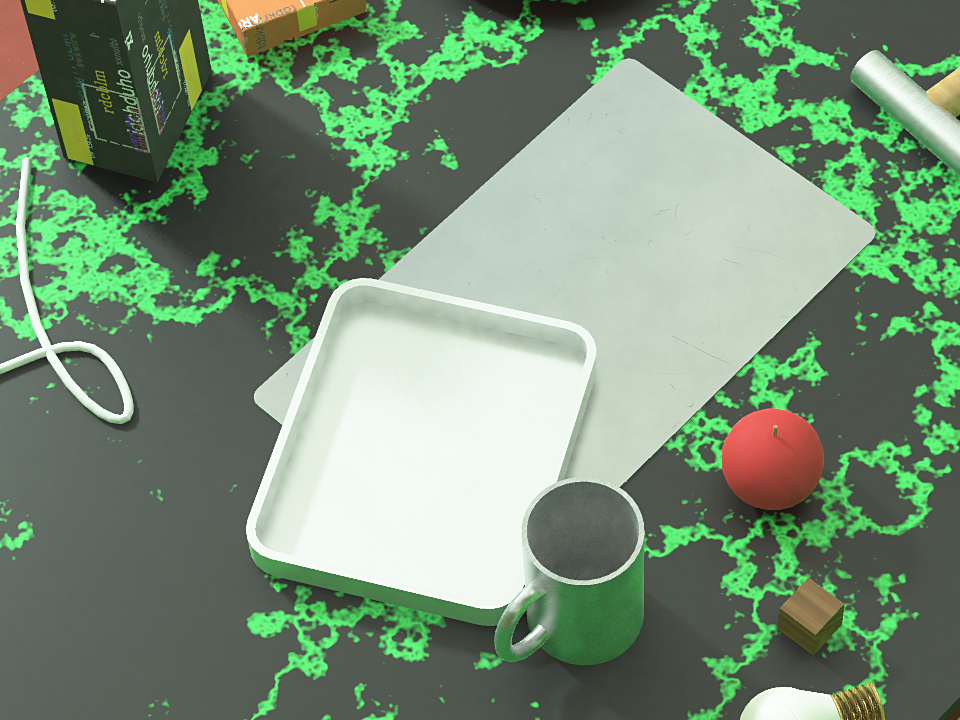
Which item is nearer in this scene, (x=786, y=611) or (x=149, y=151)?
(x=786, y=611)

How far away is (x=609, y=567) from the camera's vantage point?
1795 millimetres

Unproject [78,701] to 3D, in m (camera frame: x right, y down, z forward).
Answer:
(-0.237, 0.201, 1.768)

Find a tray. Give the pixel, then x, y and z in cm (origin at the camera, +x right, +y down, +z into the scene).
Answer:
[420, 449], at (-3.7, 5.5, 184.3)

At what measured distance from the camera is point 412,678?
1.766 m

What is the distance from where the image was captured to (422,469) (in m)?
1.836

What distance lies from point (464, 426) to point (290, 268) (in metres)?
0.167

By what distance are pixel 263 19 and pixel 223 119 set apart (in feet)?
0.237

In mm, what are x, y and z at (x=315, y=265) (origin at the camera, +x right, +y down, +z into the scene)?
(-105, -61, 1923)

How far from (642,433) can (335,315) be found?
0.208 metres

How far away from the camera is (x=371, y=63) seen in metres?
2.007

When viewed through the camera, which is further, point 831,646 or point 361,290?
point 361,290

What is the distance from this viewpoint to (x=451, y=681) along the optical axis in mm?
1764

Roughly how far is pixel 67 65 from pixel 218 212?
0.469 ft

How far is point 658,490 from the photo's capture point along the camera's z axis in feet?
5.990

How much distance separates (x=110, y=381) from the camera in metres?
1.884

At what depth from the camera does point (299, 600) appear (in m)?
1.797
